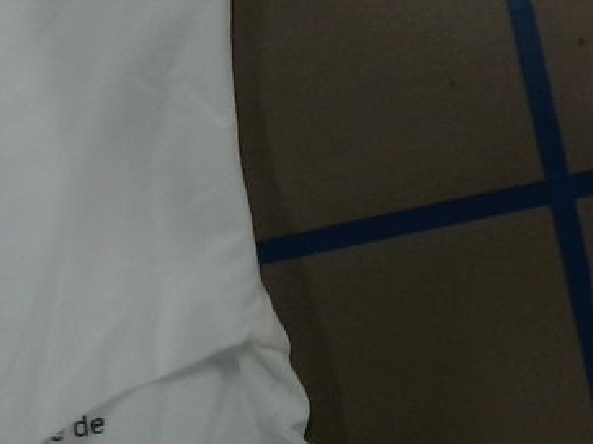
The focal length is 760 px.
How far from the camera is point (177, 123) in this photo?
0.32 m

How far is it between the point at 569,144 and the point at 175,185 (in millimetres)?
161

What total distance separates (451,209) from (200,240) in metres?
0.10

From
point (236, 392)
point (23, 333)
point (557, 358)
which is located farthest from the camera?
point (23, 333)

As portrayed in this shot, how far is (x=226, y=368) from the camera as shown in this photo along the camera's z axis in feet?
1.03

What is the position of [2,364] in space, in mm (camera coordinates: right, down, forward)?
(-120, 58, 334)

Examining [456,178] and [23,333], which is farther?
[23,333]

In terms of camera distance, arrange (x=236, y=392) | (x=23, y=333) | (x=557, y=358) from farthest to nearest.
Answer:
(x=23, y=333)
(x=236, y=392)
(x=557, y=358)

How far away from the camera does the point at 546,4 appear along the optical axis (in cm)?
29.5

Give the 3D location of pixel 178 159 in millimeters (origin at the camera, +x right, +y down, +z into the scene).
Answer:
(-48, -26, 319)

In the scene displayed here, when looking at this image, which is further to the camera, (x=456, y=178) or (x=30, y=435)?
(x=30, y=435)

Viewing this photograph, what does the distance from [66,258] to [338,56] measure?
14.2 cm

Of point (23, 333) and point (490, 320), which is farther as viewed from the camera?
point (23, 333)

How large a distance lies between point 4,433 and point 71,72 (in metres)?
0.15

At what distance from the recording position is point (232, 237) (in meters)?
0.31

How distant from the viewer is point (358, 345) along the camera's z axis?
308 millimetres

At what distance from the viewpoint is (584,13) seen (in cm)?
29.2

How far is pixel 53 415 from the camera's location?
1.076 ft

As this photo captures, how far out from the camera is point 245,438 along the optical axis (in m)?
0.31

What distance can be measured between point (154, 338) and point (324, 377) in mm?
71

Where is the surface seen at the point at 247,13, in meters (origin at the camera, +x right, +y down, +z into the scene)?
(-0.021, -0.089, 0.321)

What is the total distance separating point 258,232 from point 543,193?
11.7cm

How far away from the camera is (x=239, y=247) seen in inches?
12.30
